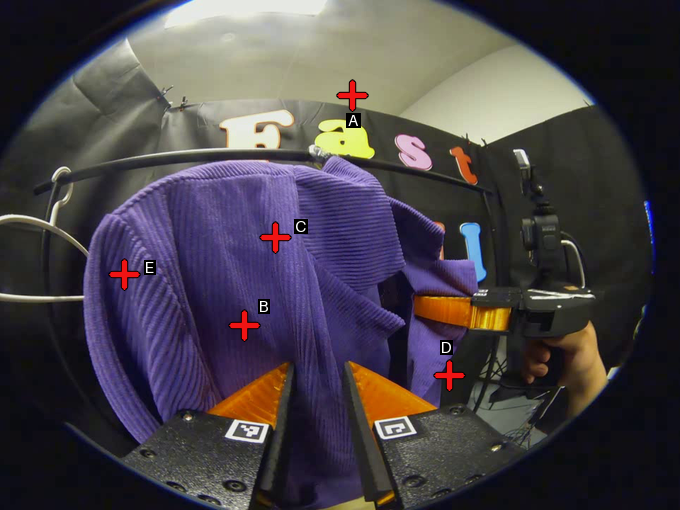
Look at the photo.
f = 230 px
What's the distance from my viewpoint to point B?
110 millimetres

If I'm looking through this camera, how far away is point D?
726 millimetres

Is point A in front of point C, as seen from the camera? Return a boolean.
False

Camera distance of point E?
70 millimetres

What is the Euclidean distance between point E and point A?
2443 millimetres

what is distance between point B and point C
57 millimetres

